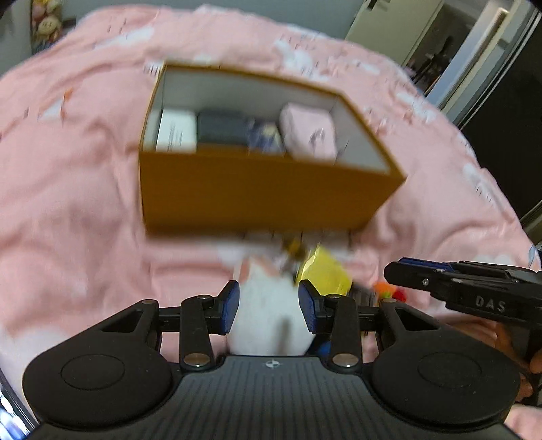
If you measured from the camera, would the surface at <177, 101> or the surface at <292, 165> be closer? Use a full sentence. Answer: The nearer to the camera, of the surface at <177, 101> and the surface at <292, 165>, is the surface at <292, 165>.
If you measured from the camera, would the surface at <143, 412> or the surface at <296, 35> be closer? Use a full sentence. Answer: The nearer to the camera, of the surface at <143, 412> and the surface at <296, 35>, is the surface at <143, 412>.
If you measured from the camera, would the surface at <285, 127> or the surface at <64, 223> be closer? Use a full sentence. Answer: The nearer to the camera, of the surface at <285, 127> and the surface at <64, 223>, is the surface at <64, 223>.
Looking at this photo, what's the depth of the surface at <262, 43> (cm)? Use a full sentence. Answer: The distance from the camera to the surface at <262, 43> is 47.4cm.
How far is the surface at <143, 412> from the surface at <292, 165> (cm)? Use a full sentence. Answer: The surface at <292, 165> lies at a distance from the surface at <143, 412> of about 20.5cm.
